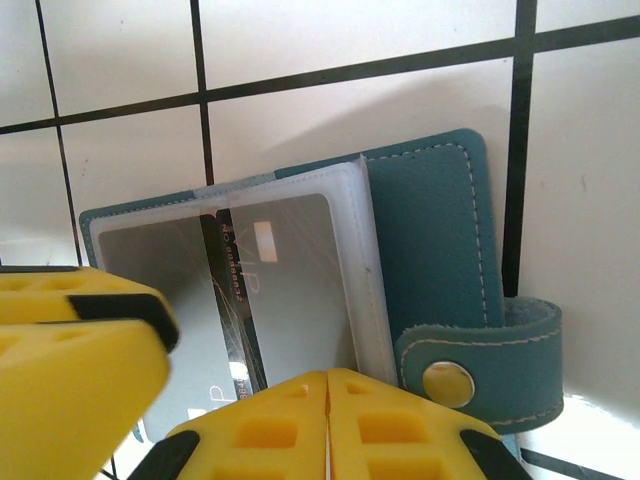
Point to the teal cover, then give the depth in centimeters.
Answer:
(424, 229), 9.4 centimeters

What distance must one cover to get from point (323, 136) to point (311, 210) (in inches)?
1.34

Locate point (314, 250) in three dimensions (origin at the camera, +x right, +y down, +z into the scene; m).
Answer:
(-0.001, 0.001, 0.093)

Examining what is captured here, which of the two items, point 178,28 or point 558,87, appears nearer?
point 558,87

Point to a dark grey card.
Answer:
(290,279)

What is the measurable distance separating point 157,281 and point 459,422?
10.3 cm

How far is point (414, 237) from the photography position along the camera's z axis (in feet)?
0.314

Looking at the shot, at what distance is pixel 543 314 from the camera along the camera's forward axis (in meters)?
0.085

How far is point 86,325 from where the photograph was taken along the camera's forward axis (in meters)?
0.079

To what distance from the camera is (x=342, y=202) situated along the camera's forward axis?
8.4 cm

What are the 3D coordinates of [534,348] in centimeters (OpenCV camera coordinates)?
(4.3, 2.1, 7.8)

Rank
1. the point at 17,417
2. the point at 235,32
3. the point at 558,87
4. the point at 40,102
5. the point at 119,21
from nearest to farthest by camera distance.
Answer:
the point at 17,417 < the point at 558,87 < the point at 235,32 < the point at 119,21 < the point at 40,102

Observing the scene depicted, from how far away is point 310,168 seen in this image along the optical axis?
0.117m

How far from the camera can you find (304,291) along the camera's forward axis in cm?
9.9

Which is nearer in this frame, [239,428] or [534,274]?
[239,428]

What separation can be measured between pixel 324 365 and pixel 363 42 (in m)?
0.084

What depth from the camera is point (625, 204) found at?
0.081 meters

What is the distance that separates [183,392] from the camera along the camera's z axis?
13.9 cm
